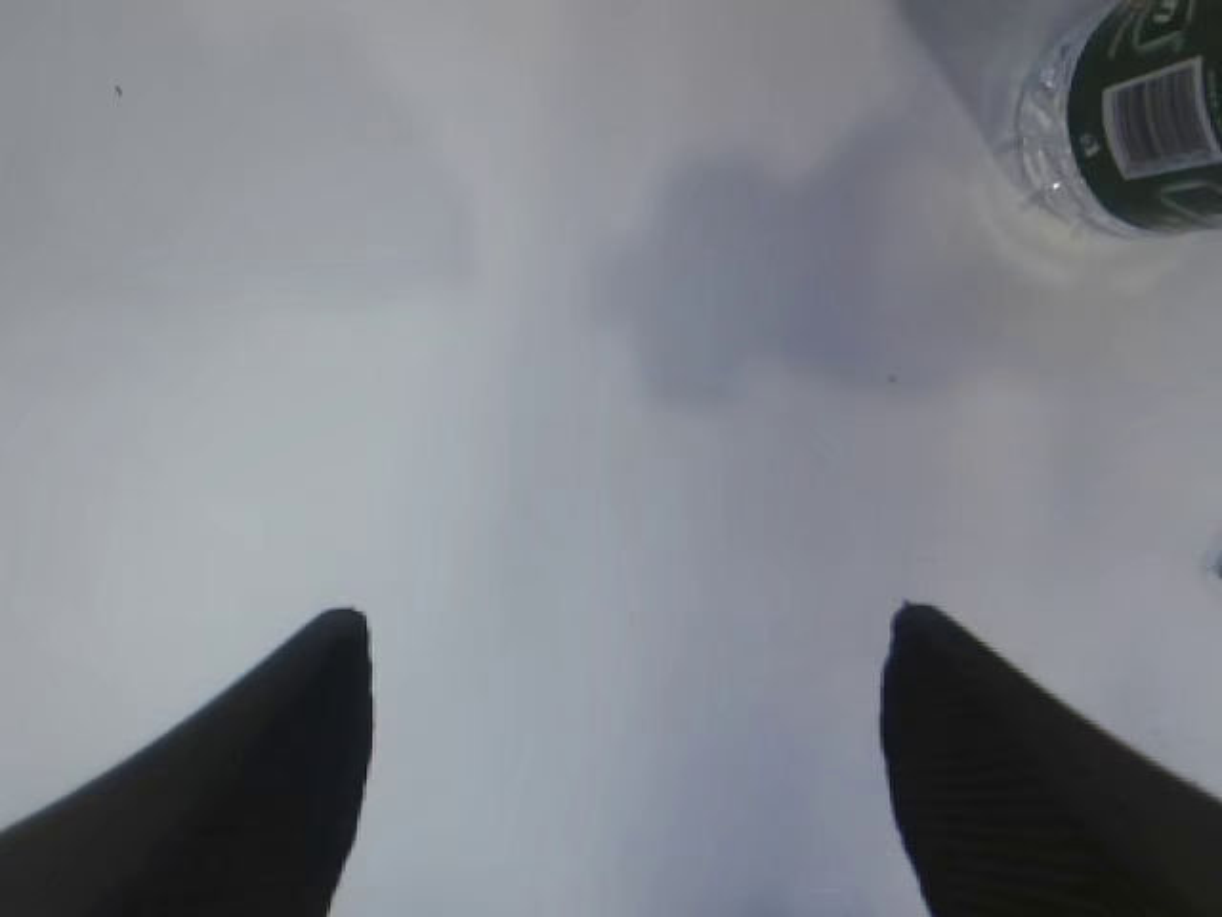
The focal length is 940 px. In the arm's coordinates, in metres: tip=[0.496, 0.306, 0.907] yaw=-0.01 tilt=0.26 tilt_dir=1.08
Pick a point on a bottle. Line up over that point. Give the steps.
Bottle: pixel (1117, 123)
Where the gripper would land: (561, 480)
Gap right in the image ≈ 0.119 m
Gap up in the image ≈ 0.087 m
Image right, in the arm's axes = (cos(yaw), sin(yaw)) = (cos(-0.01), sin(-0.01)) = (1.000, -0.010)
Image up, in the arm's axes = (-sin(yaw), cos(yaw)) = (0.010, 1.000)
Move = gap right × image right + gap up × image up = 0.119 × (1.000, -0.010) + 0.087 × (0.010, 1.000) = (0.120, 0.086) m
Target = tip + move = (0.496, 0.306) + (0.120, 0.086) = (0.616, 0.392) m
Length of the move = √(0.120² + 0.086²) = 0.148 m
Lined up already (within 0.02 m)? 0.148 ≥ 0.02, so no
